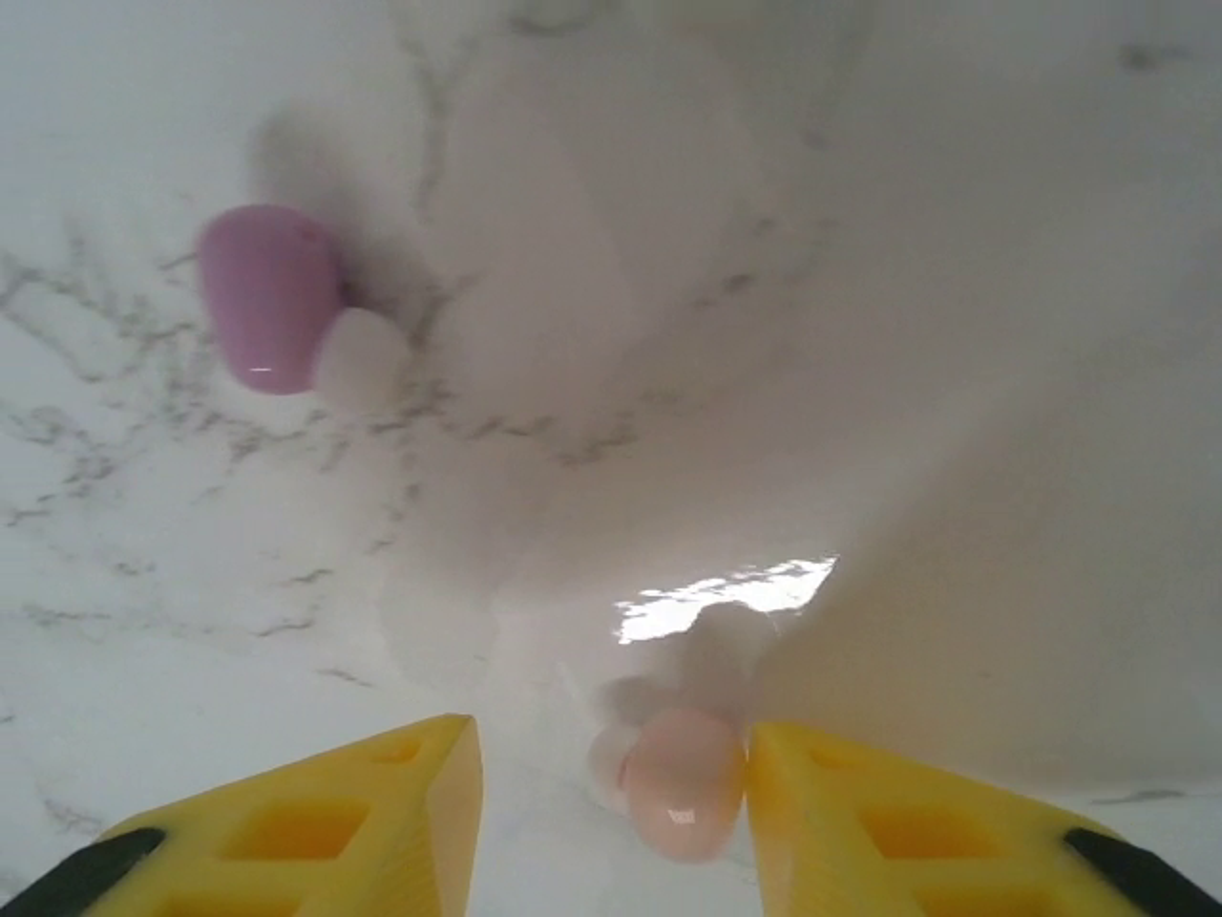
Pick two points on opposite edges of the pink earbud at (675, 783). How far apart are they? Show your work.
Real size ≈ 1.8 cm
Endpoints: (653, 718), (702, 861)
Size in pixels = sqrt((702 - 653)^2 + (861 - 718)^2) = 151 px
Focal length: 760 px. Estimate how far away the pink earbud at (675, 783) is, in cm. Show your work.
Distance = focal length * real size / size in pixels = 760 * 1.8 / 151 = 9.1 cm
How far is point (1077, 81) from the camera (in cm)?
5.6
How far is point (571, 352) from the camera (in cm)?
8.3
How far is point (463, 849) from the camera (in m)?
0.086
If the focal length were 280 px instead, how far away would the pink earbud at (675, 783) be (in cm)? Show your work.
Distance = focal length * real size / size in pixels = 280 * 1.8 / 151 = 3.3 cm
